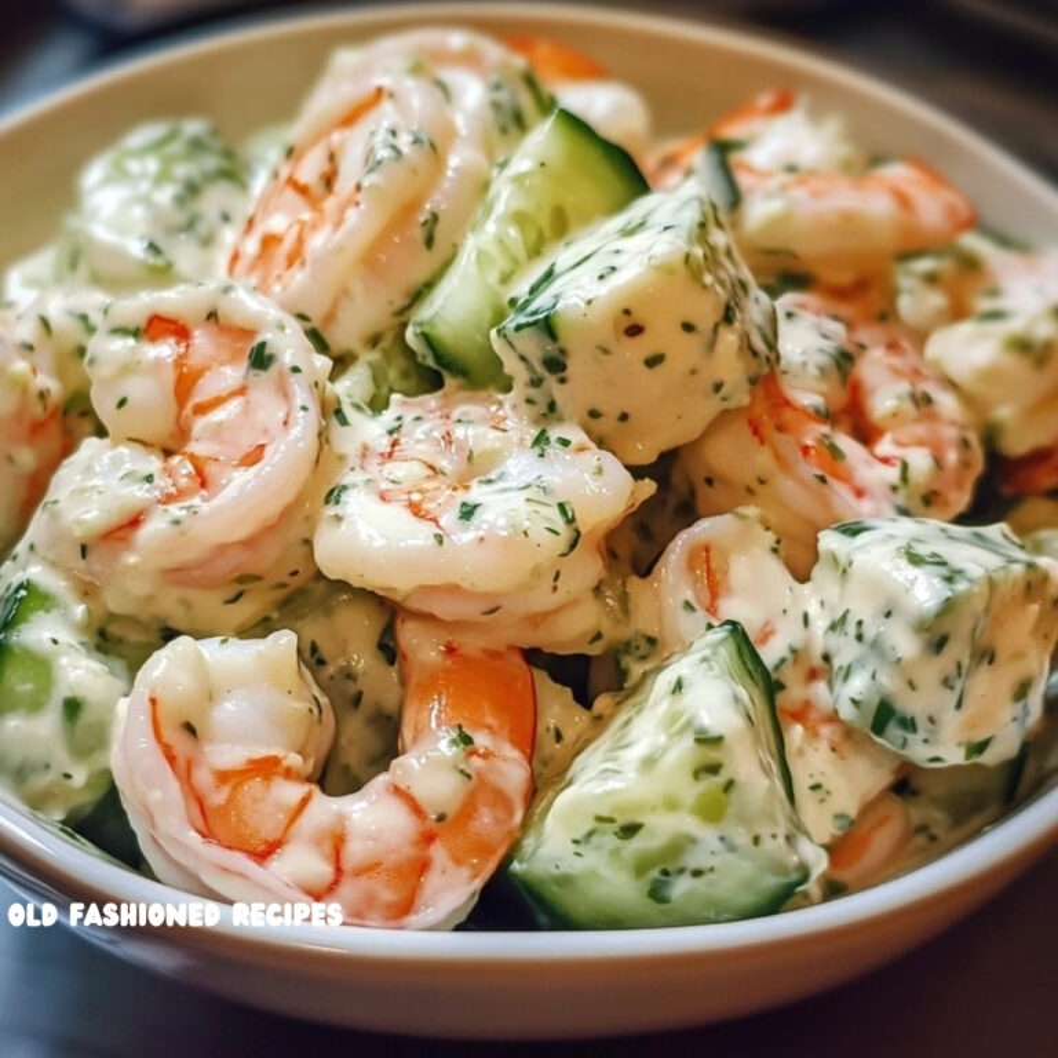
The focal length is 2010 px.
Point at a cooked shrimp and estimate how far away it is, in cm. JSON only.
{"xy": [269, 762], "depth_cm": 24.3}
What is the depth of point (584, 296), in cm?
25.5
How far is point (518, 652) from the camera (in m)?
0.259
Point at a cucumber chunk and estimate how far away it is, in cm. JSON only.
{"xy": [672, 803], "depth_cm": 23.5}
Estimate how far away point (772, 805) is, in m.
0.236
